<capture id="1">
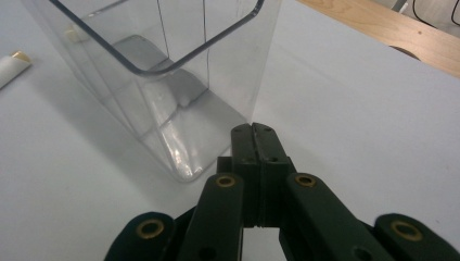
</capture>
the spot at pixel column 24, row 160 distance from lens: 13.5 cm
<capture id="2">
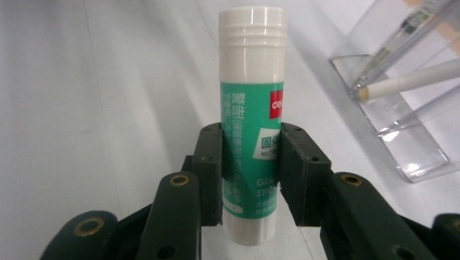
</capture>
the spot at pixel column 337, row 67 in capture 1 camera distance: 18.6 cm
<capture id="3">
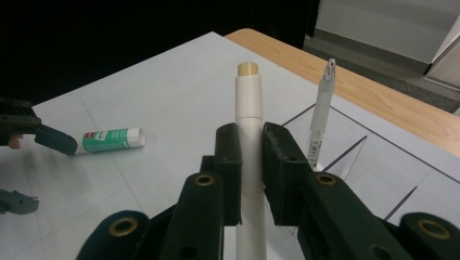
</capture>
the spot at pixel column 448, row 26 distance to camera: 113.4 cm
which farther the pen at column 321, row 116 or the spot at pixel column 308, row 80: the spot at pixel column 308, row 80
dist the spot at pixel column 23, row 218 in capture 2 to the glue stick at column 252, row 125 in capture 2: 11.9 cm
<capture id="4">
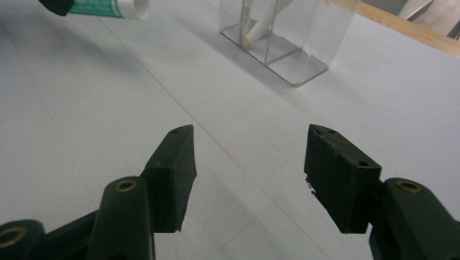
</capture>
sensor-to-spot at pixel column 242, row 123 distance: 19.8 cm
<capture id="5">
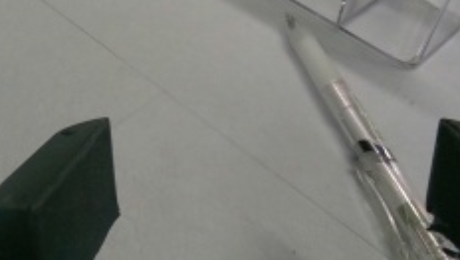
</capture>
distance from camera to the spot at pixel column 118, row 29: 21.3 cm
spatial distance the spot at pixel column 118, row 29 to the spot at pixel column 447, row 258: 17.3 cm
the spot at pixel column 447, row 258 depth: 13.7 cm
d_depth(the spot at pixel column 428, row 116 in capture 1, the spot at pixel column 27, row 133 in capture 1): 2.2 cm
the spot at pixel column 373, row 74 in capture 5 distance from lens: 19.9 cm
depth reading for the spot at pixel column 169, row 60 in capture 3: 44.1 cm
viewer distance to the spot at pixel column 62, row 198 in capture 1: 12.5 cm
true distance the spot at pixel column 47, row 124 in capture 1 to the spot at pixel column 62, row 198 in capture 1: 5.2 cm
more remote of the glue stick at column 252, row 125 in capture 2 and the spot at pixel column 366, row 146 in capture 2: the spot at pixel column 366, row 146 in capture 2
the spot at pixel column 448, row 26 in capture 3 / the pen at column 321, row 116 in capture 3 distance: 145.9 cm
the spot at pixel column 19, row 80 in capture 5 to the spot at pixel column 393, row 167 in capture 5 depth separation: 3.4 cm
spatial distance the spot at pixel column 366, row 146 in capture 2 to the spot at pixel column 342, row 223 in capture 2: 14.4 cm
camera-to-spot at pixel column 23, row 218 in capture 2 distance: 11.2 cm
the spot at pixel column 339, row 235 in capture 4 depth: 14.6 cm
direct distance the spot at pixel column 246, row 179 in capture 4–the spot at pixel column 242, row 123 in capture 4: 5.1 cm
